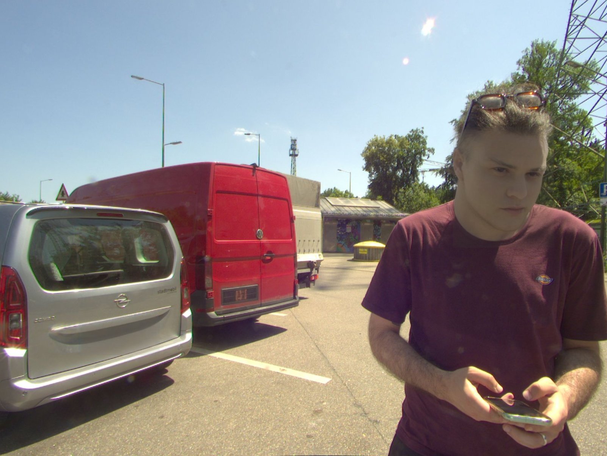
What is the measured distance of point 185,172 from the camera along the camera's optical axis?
533 centimetres

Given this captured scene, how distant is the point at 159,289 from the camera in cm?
366

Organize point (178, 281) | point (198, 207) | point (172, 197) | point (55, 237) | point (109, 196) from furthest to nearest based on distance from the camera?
point (109, 196)
point (172, 197)
point (198, 207)
point (178, 281)
point (55, 237)

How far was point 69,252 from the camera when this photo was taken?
335 centimetres

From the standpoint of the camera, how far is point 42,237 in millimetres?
2982

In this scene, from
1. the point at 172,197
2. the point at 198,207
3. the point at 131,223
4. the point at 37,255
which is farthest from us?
the point at 172,197

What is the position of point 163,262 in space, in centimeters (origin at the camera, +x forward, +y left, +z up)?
(393, 153, -35)

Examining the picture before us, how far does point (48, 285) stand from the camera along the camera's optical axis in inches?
115

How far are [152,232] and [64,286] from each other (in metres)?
0.99

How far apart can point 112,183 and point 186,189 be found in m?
2.25

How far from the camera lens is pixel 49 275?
3.04 metres

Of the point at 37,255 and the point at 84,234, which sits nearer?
the point at 37,255

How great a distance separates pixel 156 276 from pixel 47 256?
918mm

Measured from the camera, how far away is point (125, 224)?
3483mm

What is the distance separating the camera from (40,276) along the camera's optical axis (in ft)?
9.46

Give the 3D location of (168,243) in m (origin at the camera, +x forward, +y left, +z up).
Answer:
(3.91, 1.47, -0.16)

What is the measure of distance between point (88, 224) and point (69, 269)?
15.4 inches

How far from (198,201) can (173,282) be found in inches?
59.0

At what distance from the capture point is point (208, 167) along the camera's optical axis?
5077 millimetres

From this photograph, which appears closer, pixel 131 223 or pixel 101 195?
pixel 131 223

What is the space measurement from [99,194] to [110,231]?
4.15 metres

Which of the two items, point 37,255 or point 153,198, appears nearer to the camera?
point 37,255

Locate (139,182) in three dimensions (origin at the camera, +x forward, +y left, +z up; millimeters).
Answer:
(6091, 2763, 707)
